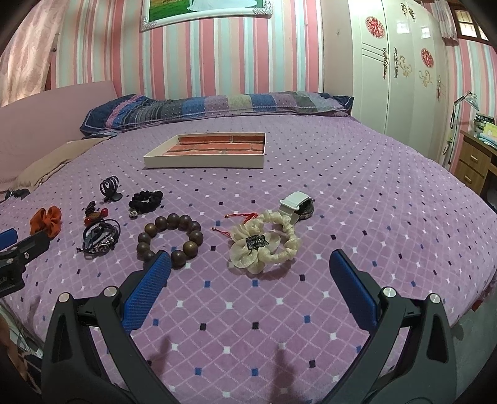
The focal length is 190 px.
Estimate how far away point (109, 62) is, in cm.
132.0
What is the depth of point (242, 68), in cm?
158.5
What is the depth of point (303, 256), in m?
0.222
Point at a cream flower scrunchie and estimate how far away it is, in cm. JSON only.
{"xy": [254, 260], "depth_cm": 20.7}
